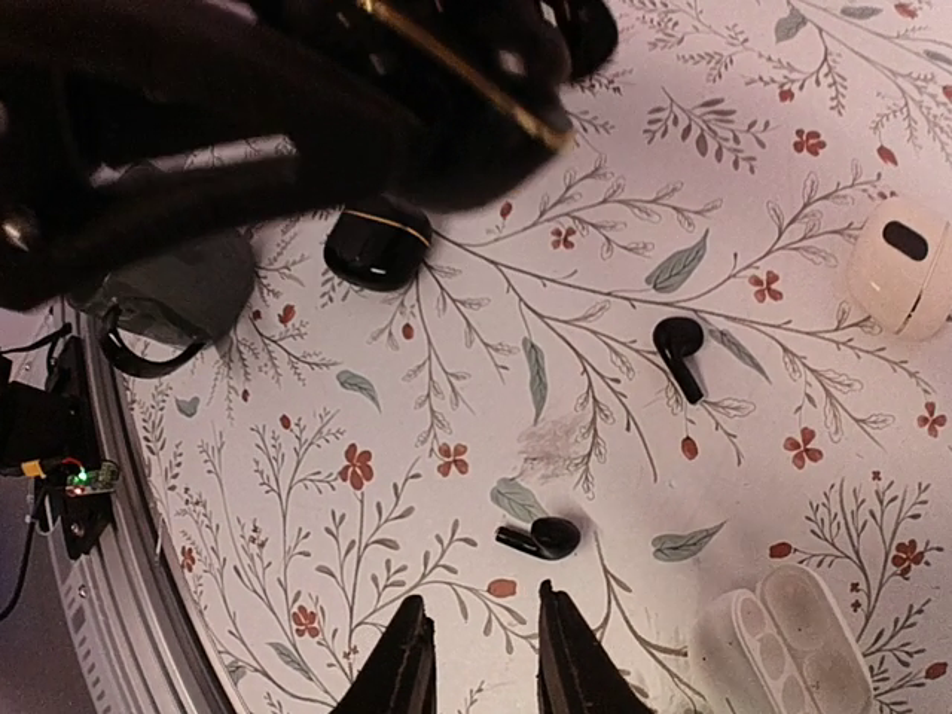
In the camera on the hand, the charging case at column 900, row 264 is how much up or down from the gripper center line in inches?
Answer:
2.3 in up
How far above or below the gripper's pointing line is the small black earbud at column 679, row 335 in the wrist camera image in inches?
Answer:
0.8 in up
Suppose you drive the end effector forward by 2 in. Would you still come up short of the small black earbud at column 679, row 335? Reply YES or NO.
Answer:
YES
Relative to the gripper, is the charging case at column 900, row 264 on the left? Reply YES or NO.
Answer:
NO
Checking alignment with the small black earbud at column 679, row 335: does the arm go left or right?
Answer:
right
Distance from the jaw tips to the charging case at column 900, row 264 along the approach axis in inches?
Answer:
2.7 in
